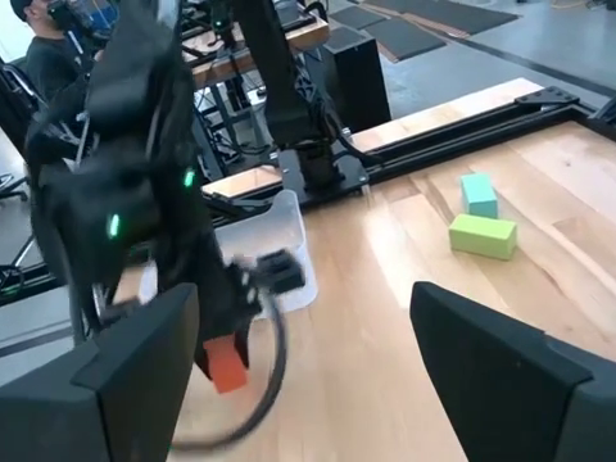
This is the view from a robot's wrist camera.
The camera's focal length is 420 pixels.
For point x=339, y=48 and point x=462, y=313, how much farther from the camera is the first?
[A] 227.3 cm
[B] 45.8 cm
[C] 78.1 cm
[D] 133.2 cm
A
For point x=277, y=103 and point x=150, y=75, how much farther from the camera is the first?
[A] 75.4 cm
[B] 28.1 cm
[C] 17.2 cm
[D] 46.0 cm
B
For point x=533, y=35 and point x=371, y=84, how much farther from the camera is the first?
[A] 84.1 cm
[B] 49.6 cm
A
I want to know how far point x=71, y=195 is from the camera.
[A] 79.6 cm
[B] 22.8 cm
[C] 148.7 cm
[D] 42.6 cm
B
